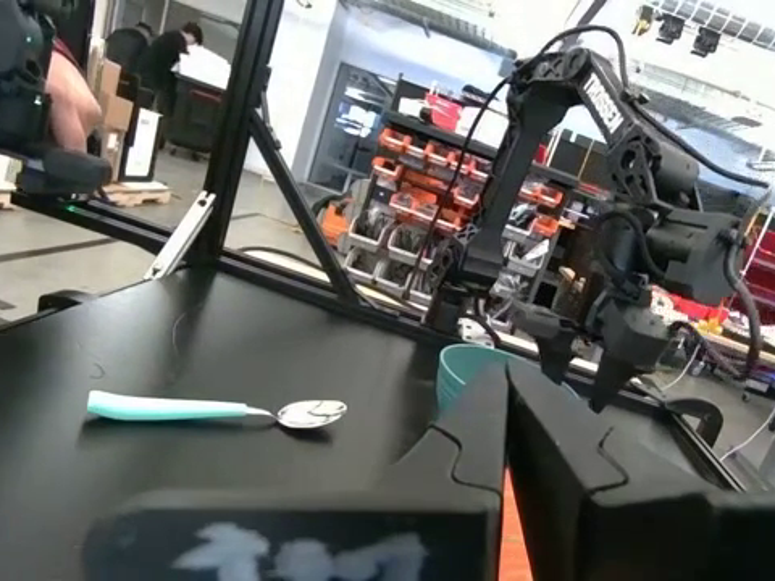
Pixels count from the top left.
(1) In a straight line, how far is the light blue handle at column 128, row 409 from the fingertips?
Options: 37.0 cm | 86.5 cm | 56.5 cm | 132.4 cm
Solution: 37.0 cm
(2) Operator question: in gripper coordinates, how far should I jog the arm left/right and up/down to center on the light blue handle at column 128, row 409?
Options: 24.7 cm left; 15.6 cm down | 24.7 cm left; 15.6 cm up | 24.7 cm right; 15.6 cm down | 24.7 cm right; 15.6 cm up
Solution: 24.7 cm left; 15.6 cm down
